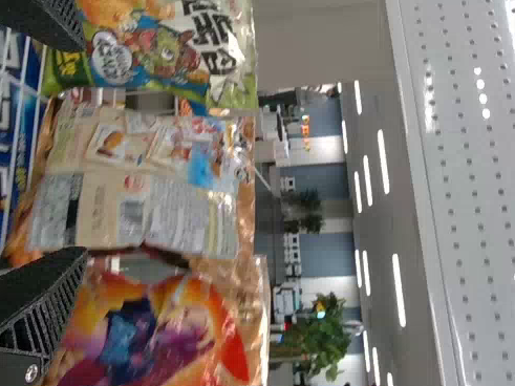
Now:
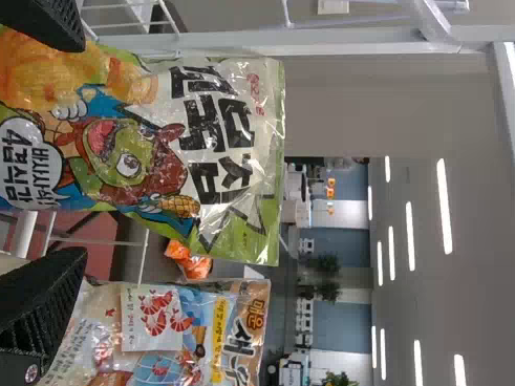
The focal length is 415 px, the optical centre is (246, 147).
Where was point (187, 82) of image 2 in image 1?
[191, 5]
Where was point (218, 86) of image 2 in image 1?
[210, 7]
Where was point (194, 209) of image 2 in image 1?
[207, 77]
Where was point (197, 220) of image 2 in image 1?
[209, 85]
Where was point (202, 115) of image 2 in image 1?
[204, 25]
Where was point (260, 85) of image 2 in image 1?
[236, 5]
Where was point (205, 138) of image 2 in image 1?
[207, 38]
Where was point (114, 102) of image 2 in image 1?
[152, 19]
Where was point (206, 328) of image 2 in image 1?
[223, 133]
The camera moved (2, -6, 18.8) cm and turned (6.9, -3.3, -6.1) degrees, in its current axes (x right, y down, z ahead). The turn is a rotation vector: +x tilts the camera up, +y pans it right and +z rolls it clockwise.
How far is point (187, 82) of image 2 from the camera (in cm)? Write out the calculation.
Same point in image 1: (191, 5)
Lens distortion: small
Without the rotation = (191, 5) rotated by (-6.9, 3.3, 6.1) degrees = (229, 56)
Disparity in x = 229 - 187 = 42 px
Pixels from centre = 229 - 246 = -17 px
Depth = (focal length * move right - pixels from centre * move ahead) / disparity = (415 * 2 - (-17) * 18.8) / 42 = (830 - (-319.6)) / 42 = 1149.6 / 42 = 27.4 cm
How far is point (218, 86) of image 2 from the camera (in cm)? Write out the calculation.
Same point in image 1: (210, 7)
Lens distortion: small
Without the rotation = (210, 7) rotated by (-6.9, 3.3, 6.1) degrees = (247, 59)
Disparity in x = 247 - 218 = 29 px
Pixels from centre = 247 - 246 = 1 px
Depth = (focal length * move right - pixels from centre * move ahead) / disparity = (415 * 2 - 1 * 18.8) / 29 = (830 - 18.8) / 29 = 811.2 / 29 = 28.0 cm
